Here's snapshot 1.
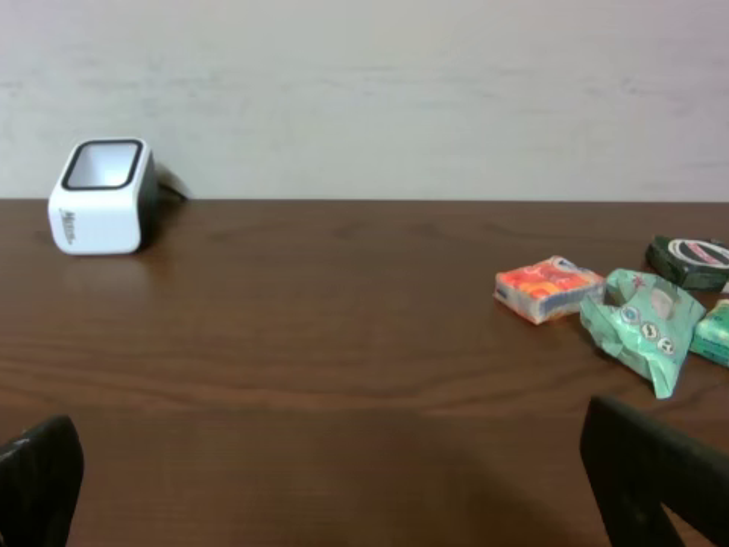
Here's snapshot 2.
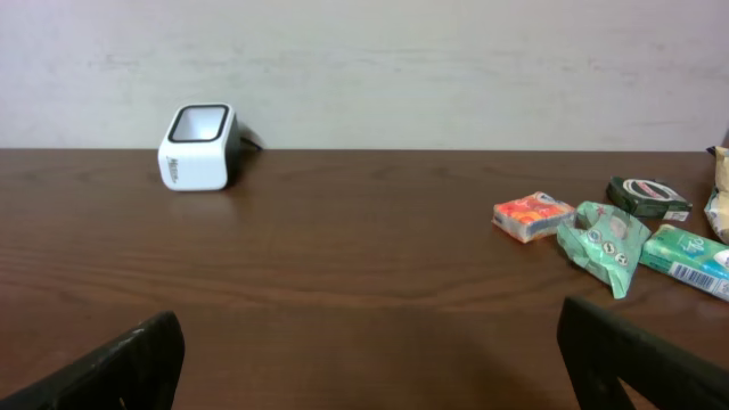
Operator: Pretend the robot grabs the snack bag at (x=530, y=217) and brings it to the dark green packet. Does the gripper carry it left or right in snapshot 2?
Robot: right
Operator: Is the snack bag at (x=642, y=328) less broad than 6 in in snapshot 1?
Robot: yep
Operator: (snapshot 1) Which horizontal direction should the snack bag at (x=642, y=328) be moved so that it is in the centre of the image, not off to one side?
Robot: left
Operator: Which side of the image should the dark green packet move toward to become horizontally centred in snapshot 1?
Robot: left
